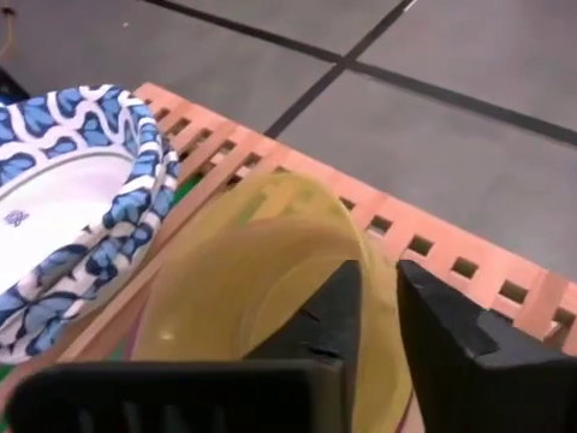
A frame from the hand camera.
Measured left/right from the fingertips, the white bowl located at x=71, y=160 sits 8.2 inches to the left.
